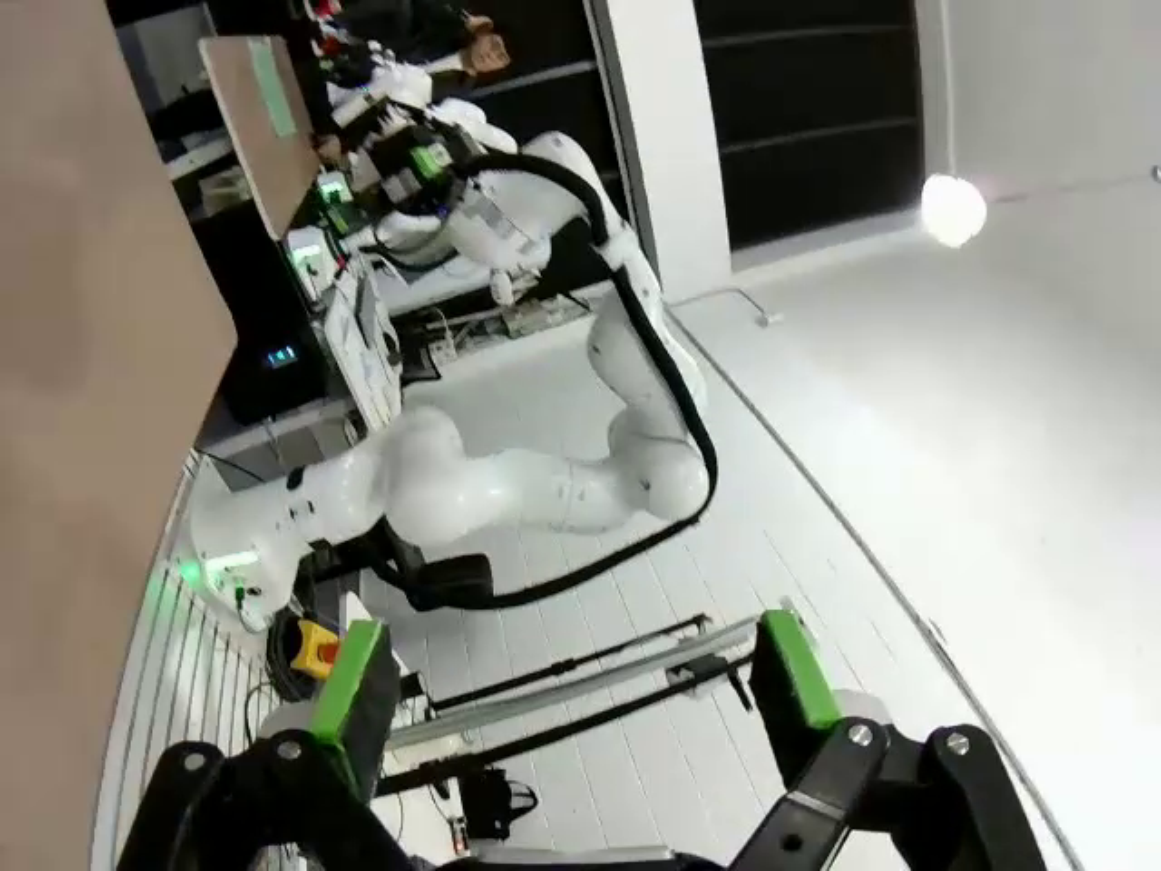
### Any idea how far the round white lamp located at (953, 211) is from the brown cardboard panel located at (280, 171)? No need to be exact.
Roughly 2.83 m

